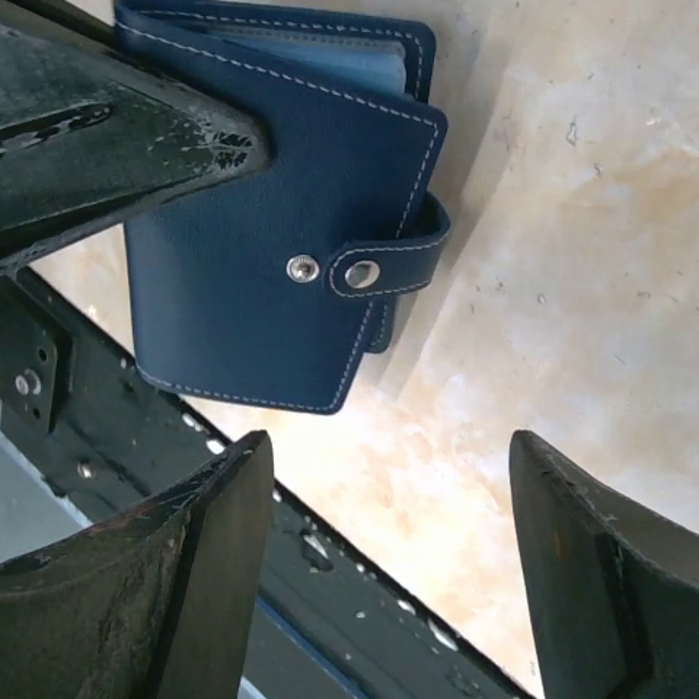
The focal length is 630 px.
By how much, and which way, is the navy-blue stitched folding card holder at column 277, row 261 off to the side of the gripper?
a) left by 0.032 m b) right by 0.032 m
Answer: a)
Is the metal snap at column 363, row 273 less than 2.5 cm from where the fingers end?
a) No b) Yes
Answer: a)
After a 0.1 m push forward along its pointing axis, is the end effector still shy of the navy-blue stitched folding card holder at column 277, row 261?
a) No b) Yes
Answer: a)
